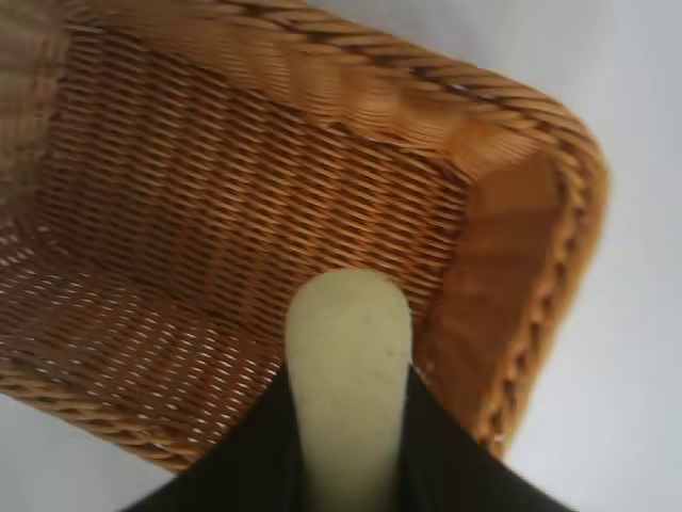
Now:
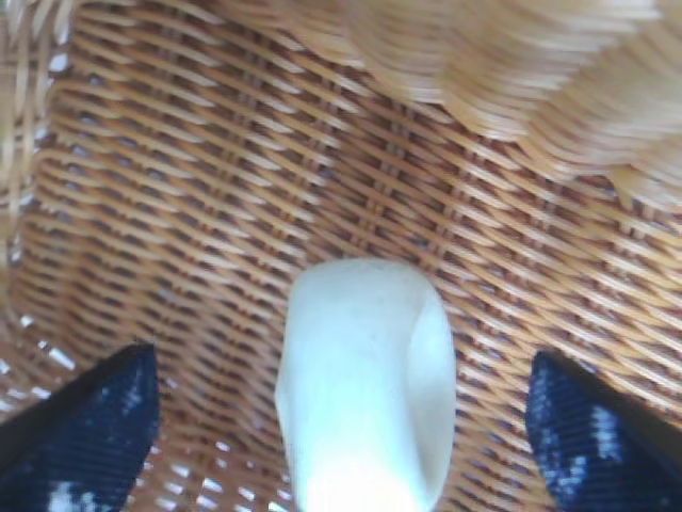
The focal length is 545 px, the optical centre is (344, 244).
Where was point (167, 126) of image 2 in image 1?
[120, 106]
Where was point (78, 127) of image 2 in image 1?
[72, 108]
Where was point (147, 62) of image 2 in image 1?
[108, 71]
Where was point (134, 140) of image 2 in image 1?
[103, 114]
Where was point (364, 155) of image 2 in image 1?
[226, 117]
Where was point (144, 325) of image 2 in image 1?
[110, 222]
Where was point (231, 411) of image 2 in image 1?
[162, 271]
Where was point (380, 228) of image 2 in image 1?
[237, 158]
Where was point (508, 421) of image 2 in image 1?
[314, 264]
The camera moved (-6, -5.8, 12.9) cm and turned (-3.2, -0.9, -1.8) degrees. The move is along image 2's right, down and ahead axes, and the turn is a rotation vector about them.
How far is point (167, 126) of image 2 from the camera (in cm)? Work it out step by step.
In image 1: (120, 106)
Lens distortion: small
Corrected for the turn = (120, 106) rotated by (3.2, 0.9, 1.8) degrees = (131, 67)
Shift in y = 67 - 126 = -59 px
Pixels from centre = 67 - 244 = -177 px
Depth = (focal length · move down - pixels from centre · move ahead) / shift = (545 · (-5.8) - (-177) · 12.9) / (-59) = (-3161 - (-2283.3)) / (-59) = -877.7 / (-59) = 14.9 cm
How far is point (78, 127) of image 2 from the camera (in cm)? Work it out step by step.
In image 1: (72, 108)
Lens distortion: small
Corrected for the turn = (72, 108) rotated by (3.2, 0.9, 1.8) degrees = (83, 68)
Shift in y = 68 - 127 = -59 px
Pixels from centre = 68 - 244 = -176 px
Depth = (focal length · move down - pixels from centre · move ahead) / shift = (545 · (-5.8) - (-176) · 12.9) / (-59) = (-3161 - (-2270.4)) / (-59) = -890.6 / (-59) = 15.1 cm
